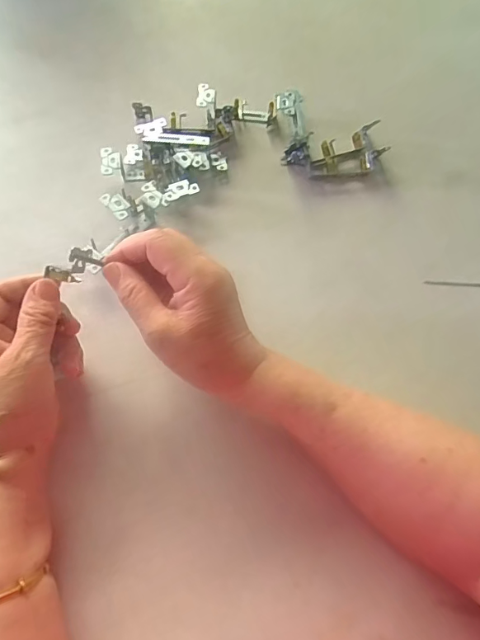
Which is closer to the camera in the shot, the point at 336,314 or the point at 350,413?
the point at 350,413

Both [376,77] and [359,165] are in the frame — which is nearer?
[359,165]

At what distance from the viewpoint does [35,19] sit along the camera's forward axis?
553 millimetres

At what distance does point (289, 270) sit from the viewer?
1.486 feet

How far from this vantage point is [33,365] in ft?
1.031

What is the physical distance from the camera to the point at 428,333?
440mm

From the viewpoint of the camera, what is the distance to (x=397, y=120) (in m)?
0.548

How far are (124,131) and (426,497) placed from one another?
1.486ft

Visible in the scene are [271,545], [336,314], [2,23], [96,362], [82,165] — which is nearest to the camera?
[271,545]

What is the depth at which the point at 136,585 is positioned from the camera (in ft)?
1.105

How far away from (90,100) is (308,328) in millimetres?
357

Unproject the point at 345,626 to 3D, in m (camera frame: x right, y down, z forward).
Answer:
(0.076, 0.221, 0.334)

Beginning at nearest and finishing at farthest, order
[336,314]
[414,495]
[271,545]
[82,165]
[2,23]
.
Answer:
[414,495], [271,545], [336,314], [82,165], [2,23]

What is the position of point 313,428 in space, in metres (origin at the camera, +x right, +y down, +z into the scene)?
(0.052, 0.076, 0.326)

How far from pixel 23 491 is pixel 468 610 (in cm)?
33.0

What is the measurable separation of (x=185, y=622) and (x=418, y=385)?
0.879 ft

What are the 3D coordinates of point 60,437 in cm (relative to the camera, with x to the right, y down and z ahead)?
(-14.1, 9.2, 36.4)

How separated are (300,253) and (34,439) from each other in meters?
0.286

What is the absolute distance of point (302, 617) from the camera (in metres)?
0.335

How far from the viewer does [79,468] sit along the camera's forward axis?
35.9cm

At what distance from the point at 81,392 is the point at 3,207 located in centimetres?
21.4

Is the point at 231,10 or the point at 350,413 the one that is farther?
the point at 231,10

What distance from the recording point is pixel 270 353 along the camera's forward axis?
339 mm
